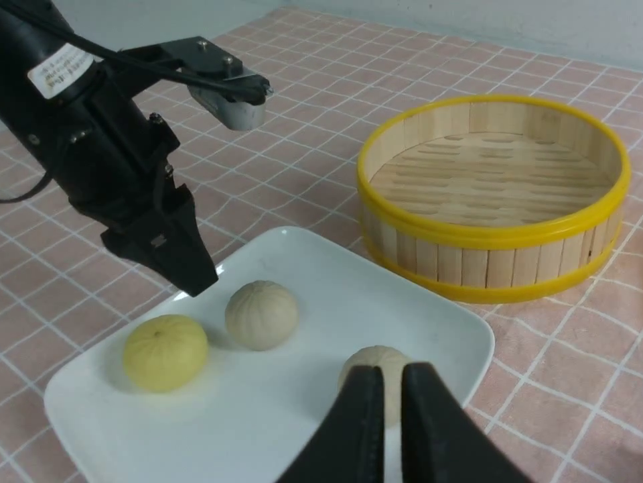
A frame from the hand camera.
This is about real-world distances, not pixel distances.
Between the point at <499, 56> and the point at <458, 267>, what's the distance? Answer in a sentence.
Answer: I get 49.0 cm.
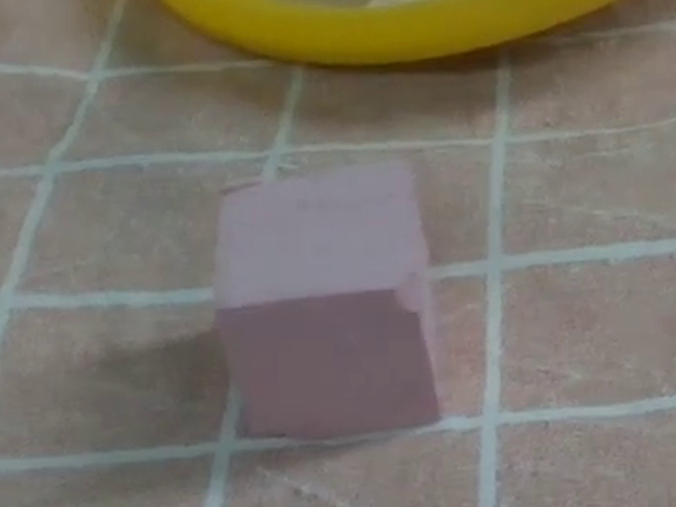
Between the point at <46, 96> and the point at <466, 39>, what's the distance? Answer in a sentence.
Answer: I get 10.2 cm.
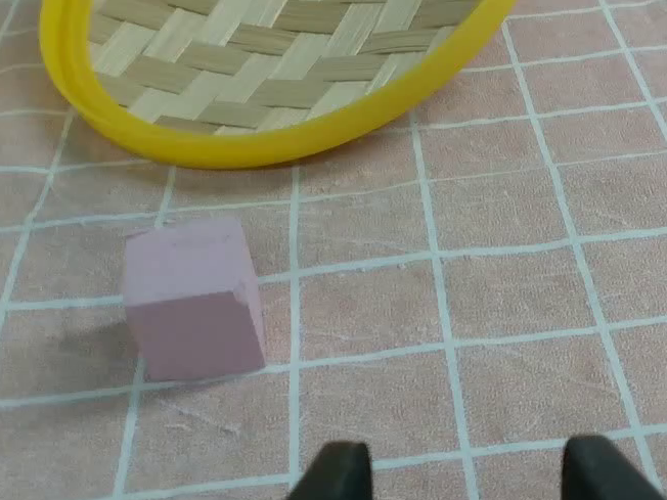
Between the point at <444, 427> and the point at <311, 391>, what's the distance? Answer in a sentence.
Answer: I get 4.2 cm.
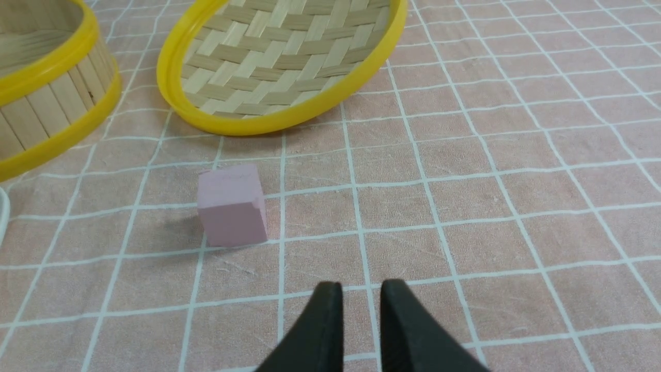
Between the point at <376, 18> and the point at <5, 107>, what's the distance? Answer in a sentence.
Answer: I get 28.3 cm.
